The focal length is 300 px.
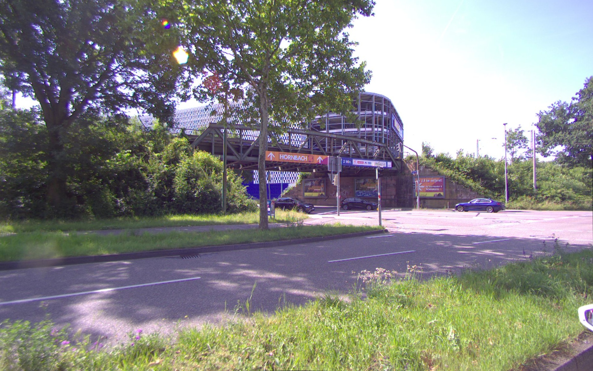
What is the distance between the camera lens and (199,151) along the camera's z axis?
25356 millimetres

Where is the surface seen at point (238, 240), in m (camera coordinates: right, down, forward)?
(-1.88, 1.58, 9.58)

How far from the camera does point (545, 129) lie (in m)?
57.7

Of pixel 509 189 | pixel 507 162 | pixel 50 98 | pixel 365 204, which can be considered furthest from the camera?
pixel 507 162

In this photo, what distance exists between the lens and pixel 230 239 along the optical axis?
955cm

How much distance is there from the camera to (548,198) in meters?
38.2

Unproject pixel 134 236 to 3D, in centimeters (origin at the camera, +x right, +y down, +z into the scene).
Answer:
(-571, 163, 1060)

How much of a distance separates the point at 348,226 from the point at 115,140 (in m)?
15.6

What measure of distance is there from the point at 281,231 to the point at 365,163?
30.5 meters

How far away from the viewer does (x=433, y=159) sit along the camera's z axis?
43.6 m

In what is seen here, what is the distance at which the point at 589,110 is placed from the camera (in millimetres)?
49769

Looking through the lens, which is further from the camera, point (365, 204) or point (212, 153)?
point (365, 204)

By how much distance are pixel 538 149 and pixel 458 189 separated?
29554 mm

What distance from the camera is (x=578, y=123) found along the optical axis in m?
51.8

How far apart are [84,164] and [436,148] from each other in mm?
42966

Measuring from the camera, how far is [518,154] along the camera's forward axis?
4692 cm

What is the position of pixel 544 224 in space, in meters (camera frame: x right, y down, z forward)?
(13.31, 1.90, 16.44)

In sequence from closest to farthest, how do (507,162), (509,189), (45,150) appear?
1. (45,150)
2. (509,189)
3. (507,162)

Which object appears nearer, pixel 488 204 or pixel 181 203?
pixel 181 203

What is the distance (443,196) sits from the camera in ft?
131

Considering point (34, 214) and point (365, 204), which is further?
point (365, 204)

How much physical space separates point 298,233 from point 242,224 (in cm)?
529

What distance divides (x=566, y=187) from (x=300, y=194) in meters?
35.6
